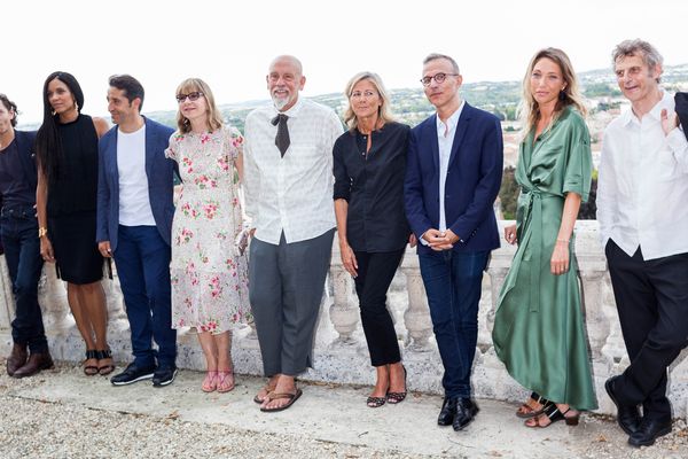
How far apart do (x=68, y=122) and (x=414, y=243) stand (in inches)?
99.7

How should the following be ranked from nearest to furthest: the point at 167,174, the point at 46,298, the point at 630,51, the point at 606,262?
the point at 630,51 → the point at 606,262 → the point at 167,174 → the point at 46,298

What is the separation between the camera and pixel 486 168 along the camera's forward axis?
3.80m

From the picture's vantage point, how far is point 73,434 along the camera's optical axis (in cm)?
430

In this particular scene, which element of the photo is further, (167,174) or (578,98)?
(167,174)

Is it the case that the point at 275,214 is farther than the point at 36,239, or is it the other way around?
the point at 36,239

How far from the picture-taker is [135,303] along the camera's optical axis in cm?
500

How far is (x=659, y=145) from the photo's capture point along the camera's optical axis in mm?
3367

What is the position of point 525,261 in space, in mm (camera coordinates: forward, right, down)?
(3725, 897, 156)

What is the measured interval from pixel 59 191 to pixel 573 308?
3357 millimetres

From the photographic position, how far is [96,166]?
16.5 feet

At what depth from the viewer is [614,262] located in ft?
11.9

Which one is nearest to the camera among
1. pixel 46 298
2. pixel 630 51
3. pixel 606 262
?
pixel 630 51

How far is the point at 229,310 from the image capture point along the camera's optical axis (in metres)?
4.62

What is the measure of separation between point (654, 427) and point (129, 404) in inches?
118

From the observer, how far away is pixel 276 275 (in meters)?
4.40

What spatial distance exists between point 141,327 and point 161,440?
1091 millimetres

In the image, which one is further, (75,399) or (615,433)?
(75,399)

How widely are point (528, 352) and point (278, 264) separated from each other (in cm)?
149

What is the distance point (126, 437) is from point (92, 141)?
78.1 inches

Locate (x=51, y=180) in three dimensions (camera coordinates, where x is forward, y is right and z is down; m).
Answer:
(4.98, -1.93, -0.32)

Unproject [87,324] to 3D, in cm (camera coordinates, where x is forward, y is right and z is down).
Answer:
(533, -181, 67)

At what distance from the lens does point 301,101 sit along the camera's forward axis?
14.2 ft
